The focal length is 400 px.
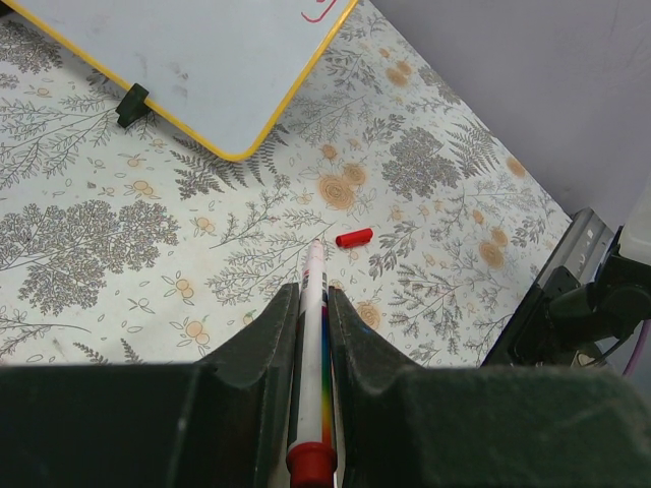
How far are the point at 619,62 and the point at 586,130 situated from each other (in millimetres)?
100

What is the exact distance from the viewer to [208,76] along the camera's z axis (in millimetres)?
347

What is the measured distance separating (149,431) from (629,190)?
784mm

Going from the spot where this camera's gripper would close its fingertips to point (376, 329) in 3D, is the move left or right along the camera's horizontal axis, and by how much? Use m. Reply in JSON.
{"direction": "right", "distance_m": 0.056}

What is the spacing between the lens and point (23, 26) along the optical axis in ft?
1.178

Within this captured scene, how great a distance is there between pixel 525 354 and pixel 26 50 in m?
0.570

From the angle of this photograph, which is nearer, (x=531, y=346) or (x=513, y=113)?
(x=531, y=346)

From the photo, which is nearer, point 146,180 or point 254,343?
point 254,343

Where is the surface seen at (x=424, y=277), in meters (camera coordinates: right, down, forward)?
(0.115, 0.032, 0.429)

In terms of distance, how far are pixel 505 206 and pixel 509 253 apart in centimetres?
8.4

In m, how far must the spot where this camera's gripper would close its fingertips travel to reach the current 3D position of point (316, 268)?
0.011

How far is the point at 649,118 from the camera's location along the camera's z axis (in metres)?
0.563

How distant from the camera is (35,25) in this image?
1.197 feet

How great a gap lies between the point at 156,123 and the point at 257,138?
3.94 inches

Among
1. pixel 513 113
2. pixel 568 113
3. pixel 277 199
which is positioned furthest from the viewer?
pixel 513 113

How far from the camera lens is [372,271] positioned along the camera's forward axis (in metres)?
0.400

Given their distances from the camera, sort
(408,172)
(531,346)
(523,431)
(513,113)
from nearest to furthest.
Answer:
1. (523,431)
2. (531,346)
3. (408,172)
4. (513,113)

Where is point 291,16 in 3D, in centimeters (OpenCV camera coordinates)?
(-2.2, -19.7, 33.7)

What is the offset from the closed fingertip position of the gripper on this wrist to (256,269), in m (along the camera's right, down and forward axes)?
(-0.051, 0.001, 0.196)

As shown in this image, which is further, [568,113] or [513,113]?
[513,113]

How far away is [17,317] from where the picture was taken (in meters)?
0.254

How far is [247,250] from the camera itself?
0.350 m

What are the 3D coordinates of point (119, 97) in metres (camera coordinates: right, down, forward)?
(-0.185, -0.140, 0.368)

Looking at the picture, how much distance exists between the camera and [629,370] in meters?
0.489

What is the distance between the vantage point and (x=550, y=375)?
34mm

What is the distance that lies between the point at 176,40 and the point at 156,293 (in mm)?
221

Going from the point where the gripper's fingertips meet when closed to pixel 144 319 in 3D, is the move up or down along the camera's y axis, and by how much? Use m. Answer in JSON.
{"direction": "down", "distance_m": 0.034}
